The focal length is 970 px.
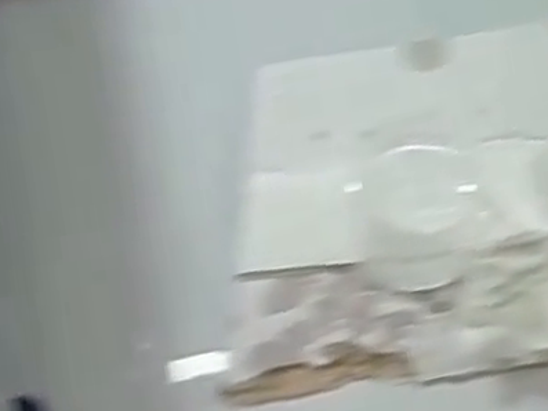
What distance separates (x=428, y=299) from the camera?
240 millimetres

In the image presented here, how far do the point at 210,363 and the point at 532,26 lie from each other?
0.404 ft

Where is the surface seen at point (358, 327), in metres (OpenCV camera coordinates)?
(0.021, 0.030, 0.241)

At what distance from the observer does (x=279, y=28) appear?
265mm

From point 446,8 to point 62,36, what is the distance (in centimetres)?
10.5

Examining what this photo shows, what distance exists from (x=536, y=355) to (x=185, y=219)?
94mm

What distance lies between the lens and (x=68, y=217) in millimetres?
256

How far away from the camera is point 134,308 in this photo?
0.247 metres

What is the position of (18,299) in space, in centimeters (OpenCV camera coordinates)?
(-6.3, 2.3, 24.8)

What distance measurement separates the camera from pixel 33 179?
25.9 cm

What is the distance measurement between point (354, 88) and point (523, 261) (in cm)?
6.5

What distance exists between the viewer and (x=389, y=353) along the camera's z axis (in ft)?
0.783

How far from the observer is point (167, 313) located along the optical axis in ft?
0.805

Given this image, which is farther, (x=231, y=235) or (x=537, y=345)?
(x=231, y=235)

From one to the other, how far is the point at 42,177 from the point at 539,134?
0.426 feet

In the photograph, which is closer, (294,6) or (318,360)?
(318,360)

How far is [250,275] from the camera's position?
9.66 inches

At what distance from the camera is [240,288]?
0.245 m

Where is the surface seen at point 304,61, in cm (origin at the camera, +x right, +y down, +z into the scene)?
(0.8, -3.9, 26.2)

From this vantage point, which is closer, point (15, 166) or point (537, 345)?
point (537, 345)
